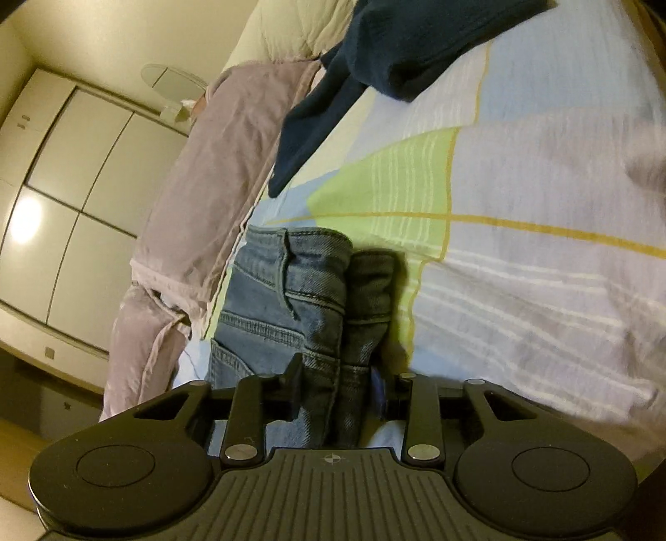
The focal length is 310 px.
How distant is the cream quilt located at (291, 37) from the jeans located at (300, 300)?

Approx. 79.0 cm.

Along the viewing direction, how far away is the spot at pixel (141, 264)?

Approx. 70.7 cm.

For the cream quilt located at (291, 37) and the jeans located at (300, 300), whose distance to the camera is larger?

The cream quilt.

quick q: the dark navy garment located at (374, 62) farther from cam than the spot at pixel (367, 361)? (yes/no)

Yes.

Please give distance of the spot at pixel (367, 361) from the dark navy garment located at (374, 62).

Approx. 25.9 cm.

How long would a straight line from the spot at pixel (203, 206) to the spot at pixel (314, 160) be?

Approx. 34.0 cm.

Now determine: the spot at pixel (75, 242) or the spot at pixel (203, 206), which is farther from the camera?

The spot at pixel (75, 242).

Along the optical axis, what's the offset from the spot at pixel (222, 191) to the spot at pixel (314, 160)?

Approx. -22.7 cm.

